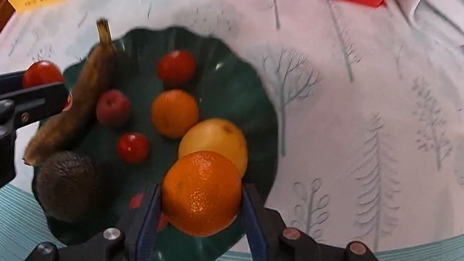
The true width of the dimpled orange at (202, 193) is 4 centimeters.
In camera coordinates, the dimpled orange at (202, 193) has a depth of 10 centimeters.
